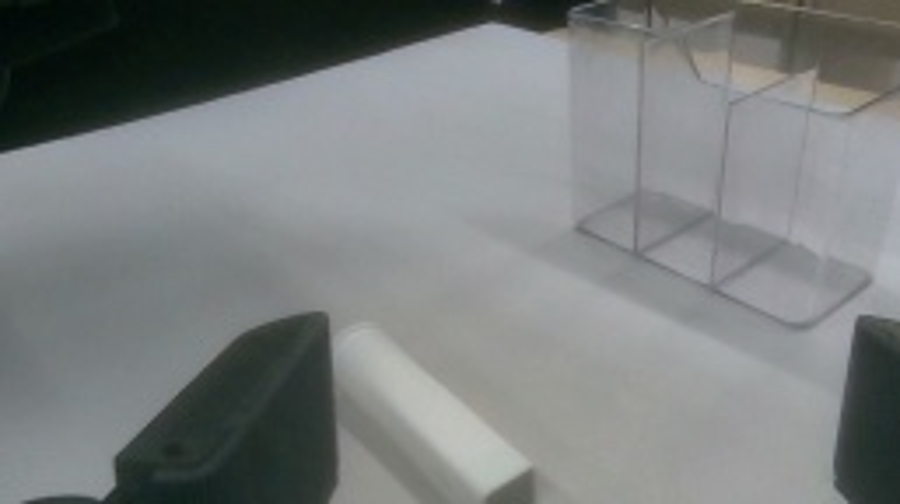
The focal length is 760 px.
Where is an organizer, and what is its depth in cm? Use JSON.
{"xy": [744, 99], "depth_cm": 26.6}
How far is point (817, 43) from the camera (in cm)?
29.7
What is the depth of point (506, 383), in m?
0.275
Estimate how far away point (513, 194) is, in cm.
40.4
